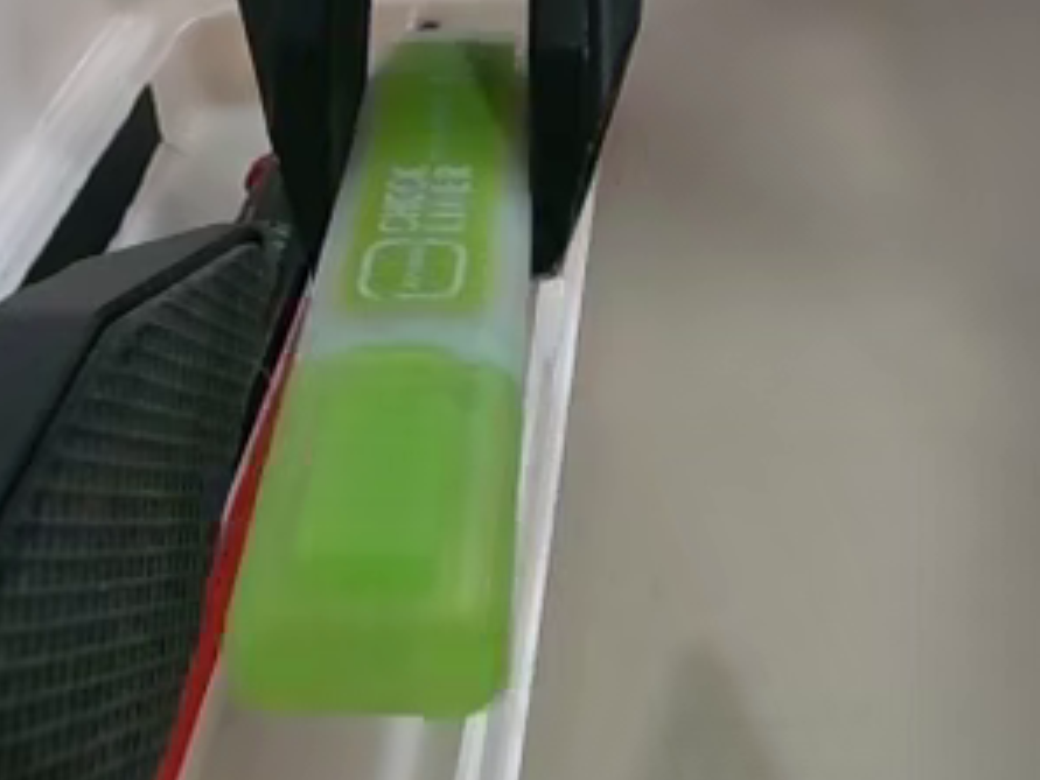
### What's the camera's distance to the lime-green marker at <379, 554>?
13.3 centimetres

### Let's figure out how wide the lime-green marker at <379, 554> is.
2.5 centimetres

